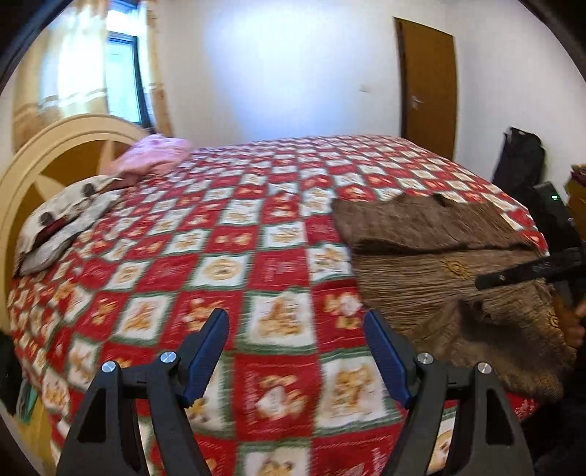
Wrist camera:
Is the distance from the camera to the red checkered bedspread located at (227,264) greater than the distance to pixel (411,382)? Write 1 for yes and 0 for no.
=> 1
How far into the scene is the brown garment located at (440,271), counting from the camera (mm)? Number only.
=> 284
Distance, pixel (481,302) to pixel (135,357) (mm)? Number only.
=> 448
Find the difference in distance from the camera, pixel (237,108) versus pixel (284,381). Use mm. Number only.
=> 1771
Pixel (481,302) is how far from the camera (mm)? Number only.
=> 228
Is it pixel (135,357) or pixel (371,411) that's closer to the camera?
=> pixel (371,411)
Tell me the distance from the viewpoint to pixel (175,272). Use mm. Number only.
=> 321
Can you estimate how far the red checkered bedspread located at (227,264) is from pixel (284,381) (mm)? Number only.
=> 205
